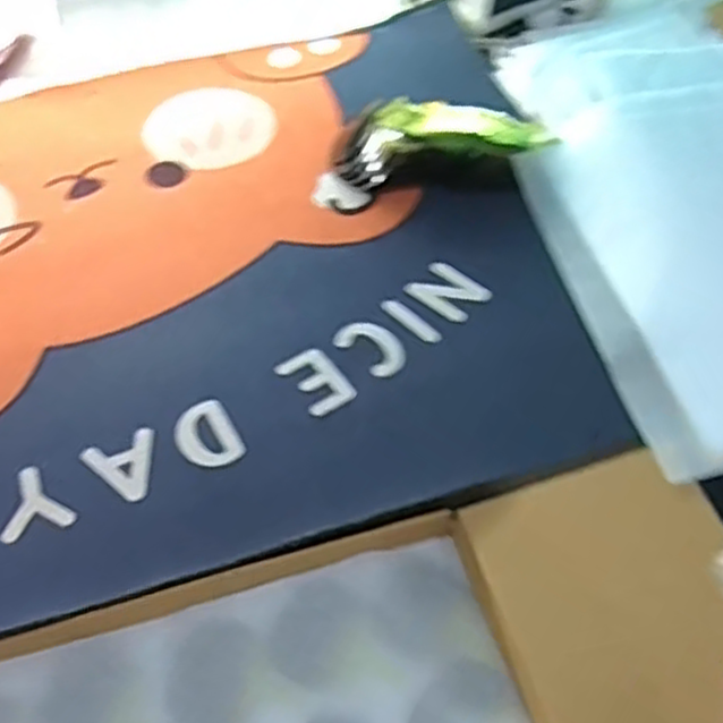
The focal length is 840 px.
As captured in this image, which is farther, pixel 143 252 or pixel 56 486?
pixel 143 252

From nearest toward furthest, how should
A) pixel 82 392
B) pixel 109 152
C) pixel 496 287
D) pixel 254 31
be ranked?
1. pixel 82 392
2. pixel 496 287
3. pixel 109 152
4. pixel 254 31

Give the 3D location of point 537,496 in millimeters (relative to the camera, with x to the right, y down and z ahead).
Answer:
(100, 77, 480)

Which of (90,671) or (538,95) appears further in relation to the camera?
(538,95)

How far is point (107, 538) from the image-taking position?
1.502ft

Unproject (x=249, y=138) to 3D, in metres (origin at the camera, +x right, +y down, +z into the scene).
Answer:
(-0.084, -0.168, 0.636)

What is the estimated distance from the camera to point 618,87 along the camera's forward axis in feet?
2.085

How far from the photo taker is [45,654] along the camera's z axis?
453 mm

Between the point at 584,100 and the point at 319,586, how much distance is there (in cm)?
40.7

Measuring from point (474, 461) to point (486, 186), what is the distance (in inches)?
8.33

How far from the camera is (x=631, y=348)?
0.524 m

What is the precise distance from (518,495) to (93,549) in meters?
0.238

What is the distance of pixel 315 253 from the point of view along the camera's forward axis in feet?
1.881

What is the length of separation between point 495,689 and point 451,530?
0.088 meters

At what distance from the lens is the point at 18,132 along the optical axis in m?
0.638

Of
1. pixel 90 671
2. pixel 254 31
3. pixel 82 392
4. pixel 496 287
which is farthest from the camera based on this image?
pixel 254 31

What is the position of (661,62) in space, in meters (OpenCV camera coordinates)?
(0.229, -0.228, 0.655)

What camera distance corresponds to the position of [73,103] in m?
0.656

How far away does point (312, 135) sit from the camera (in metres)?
0.633

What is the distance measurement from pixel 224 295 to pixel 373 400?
0.404 ft

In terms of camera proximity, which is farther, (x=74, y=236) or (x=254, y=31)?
(x=254, y=31)

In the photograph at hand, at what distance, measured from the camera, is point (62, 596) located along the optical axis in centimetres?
43.9

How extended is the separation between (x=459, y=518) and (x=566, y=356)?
0.128 m
